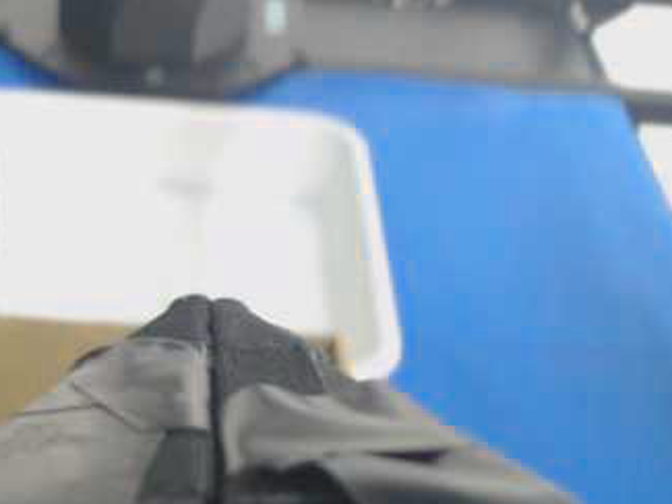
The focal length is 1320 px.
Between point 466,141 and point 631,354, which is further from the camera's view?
point 466,141

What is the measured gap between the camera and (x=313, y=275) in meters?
0.699

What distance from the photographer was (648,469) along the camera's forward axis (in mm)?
635

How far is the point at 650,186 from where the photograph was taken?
2.723 ft

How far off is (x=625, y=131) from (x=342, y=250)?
0.269 m

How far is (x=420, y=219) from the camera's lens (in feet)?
2.479

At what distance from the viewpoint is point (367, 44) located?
89.3 centimetres

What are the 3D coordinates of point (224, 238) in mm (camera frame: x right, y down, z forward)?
(-60, -7, 709)

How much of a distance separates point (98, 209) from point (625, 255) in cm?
29.9

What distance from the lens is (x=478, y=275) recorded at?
727mm

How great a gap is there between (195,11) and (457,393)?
0.279 meters

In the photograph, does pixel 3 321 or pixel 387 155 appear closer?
pixel 3 321

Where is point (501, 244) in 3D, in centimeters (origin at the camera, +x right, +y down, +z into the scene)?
(9.3, -0.4, 75.1)

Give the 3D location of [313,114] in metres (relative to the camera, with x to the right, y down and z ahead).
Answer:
(-0.014, -0.084, 0.808)

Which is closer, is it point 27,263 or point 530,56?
point 27,263

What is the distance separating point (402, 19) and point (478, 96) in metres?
0.085

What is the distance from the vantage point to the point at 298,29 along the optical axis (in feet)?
2.827

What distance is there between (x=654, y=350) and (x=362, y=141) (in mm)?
211

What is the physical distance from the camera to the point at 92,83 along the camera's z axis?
760mm

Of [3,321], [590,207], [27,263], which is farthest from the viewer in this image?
[590,207]

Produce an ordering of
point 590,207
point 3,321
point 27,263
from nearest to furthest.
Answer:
point 3,321 < point 27,263 < point 590,207

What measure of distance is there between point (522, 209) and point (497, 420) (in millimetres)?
174

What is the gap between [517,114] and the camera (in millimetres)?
876
